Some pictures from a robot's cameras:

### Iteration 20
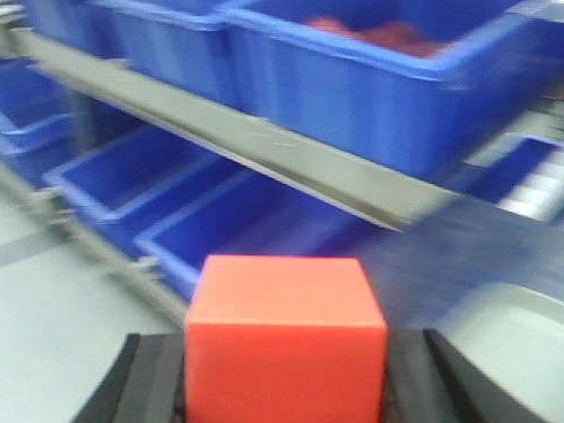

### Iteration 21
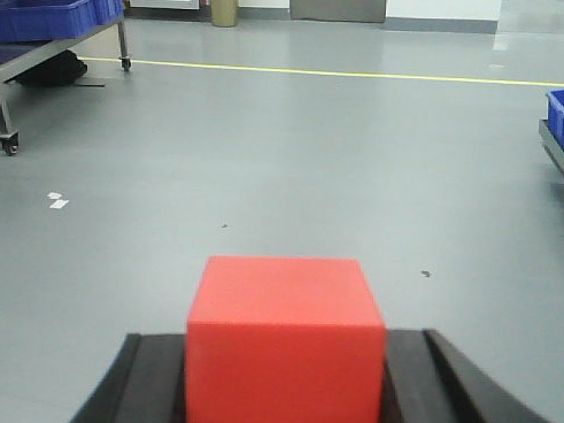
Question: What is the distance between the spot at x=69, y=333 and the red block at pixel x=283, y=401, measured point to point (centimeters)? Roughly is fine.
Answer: 160 centimeters

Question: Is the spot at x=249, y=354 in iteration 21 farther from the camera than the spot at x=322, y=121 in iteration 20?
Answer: no

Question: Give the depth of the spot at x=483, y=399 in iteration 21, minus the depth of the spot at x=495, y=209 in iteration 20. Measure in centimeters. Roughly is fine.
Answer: -54 centimeters

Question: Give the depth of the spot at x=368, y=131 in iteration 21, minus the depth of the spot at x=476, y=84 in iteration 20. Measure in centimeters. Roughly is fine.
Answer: 214 centimeters

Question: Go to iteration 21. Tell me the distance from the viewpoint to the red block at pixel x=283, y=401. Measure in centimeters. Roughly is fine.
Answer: 10 centimeters

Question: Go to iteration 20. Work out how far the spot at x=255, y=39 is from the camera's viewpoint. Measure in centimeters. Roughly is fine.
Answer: 77 centimeters

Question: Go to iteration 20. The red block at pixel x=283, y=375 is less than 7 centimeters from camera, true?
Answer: no

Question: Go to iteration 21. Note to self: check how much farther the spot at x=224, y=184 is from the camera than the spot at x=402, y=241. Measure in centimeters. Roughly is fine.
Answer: 39 centimeters

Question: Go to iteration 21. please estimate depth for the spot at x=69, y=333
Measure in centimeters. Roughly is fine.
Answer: 156 centimeters

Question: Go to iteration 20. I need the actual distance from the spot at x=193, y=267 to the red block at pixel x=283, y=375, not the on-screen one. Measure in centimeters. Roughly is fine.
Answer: 127 centimeters

